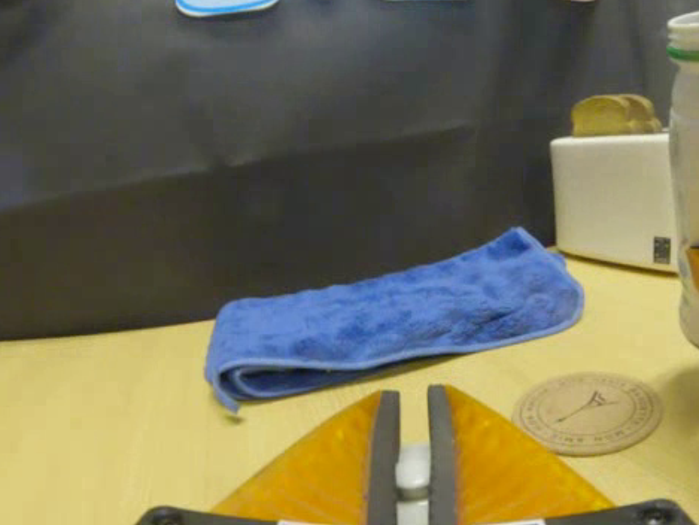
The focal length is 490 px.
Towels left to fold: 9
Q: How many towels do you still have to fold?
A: I still have 9 towels left to fold.
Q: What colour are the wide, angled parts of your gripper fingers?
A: Orange
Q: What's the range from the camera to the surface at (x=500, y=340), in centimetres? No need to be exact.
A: 40 cm
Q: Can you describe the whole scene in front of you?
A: I'm looking at a light wooden surface with a folded blue cloth lying in the middle and a round coaster to its right. A white toaster with slices of bread sticking out stands at the back right, next to a partly visible clear container. A dark backdrop hangs behind everything, and my orange gripper fingers are at the bottom of the view.
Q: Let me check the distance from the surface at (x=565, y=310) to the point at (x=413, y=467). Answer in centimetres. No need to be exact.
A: 35 cm
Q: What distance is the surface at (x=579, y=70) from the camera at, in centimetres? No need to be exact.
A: 61 cm
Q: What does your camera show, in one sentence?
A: My camera shows a blue cloth on a light tabletop, with a round coaster, a white toaster holding bread and part of a clear container on the right, and my gripper in the foreground.
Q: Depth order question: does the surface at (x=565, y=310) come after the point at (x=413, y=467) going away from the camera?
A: Yep
